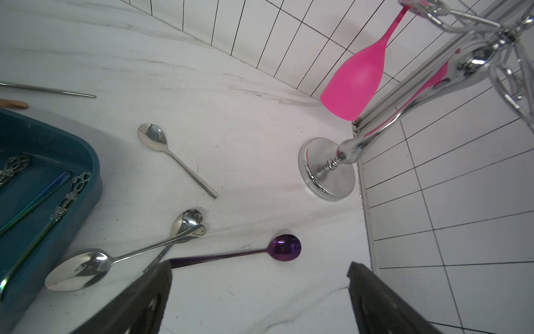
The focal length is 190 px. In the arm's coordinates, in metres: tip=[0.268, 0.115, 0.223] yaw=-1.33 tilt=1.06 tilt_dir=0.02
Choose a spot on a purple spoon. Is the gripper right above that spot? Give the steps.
Purple spoon: pixel (282, 248)
Spot straight below the gripper: (204, 284)
Gap right in the picture ≈ 0.114 m
Gap up in the picture ≈ 0.049 m
Picture right, in the arm's axes = (cos(yaw), sin(yaw)) = (cos(-1.33), sin(-1.33)) = (0.238, -0.971)
Picture up, in the arm's axes = (-sin(yaw), cos(yaw)) = (0.971, 0.238)
Move = gap right × picture right + gap up × picture up = 0.114 × (0.238, -0.971) + 0.049 × (0.971, 0.238) = (0.075, -0.099) m
Goal = tip + move = (0.268, 0.115) + (0.075, -0.099) = (0.343, 0.016) m
Distance to move = √(0.075² + (-0.099)²) = 0.124 m
Lined up (within 0.02 m)? 0.124 ≥ 0.02, so no
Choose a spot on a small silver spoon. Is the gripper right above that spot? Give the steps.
Small silver spoon: pixel (151, 134)
Spot straight below the gripper: (204, 284)
Gap right in the picture ≈ -0.124 m
Gap up in the picture ≈ 0.200 m
Picture right, in the arm's axes = (cos(yaw), sin(yaw)) = (cos(-1.33), sin(-1.33)) = (0.238, -0.971)
Picture up, in the arm's axes = (-sin(yaw), cos(yaw)) = (0.971, 0.238)
Move = gap right × picture right + gap up × picture up = -0.124 × (0.238, -0.971) + 0.200 × (0.971, 0.238) = (0.165, 0.168) m
Goal = tip + move = (0.268, 0.115) + (0.165, 0.168) = (0.433, 0.283) m
Distance to move = √(0.165² + 0.168²) = 0.235 m
Lined up (within 0.02 m)? 0.235 ≥ 0.02, so no
